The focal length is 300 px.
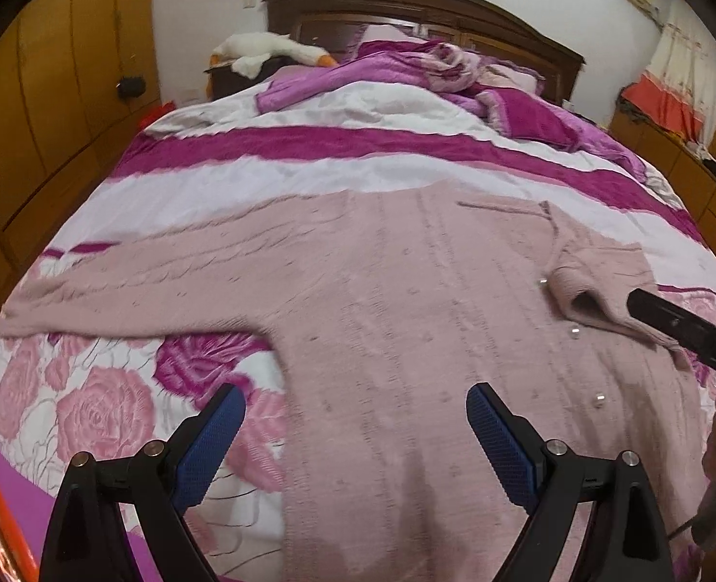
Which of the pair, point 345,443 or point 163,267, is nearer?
point 345,443

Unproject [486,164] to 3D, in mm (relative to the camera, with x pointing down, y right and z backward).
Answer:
(-198, 199, -401)

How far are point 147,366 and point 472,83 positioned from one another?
0.985m

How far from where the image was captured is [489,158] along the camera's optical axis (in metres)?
0.444

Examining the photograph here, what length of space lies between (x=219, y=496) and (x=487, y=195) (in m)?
0.417

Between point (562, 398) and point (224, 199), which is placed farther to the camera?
point (224, 199)

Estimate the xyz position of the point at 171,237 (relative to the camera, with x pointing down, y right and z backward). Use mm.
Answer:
(-58, -197, -266)

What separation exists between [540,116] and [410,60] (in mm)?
362

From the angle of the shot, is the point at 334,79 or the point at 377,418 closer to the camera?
the point at 377,418

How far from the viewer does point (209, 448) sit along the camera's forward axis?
2.93 inches

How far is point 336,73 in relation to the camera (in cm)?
55.2

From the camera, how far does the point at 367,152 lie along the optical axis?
420mm

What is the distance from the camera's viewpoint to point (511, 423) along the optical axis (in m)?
0.076

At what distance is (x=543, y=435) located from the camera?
0.153 metres

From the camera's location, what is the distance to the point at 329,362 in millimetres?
185

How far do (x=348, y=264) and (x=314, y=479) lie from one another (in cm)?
16.6

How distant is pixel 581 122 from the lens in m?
0.566

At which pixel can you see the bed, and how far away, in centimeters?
(308, 172), 36.0 centimeters
